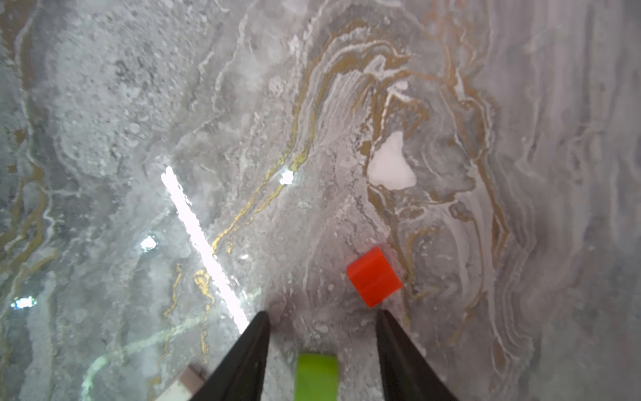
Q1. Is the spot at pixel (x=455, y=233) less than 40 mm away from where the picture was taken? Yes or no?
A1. No.

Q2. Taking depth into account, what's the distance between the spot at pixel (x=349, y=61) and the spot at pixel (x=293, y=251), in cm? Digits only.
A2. 7.3

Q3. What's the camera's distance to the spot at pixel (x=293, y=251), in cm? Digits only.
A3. 9.4

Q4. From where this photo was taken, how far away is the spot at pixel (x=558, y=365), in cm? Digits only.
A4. 9.9

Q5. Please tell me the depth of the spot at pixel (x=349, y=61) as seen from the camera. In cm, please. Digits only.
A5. 8.5

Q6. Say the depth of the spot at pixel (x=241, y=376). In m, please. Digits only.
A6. 0.065

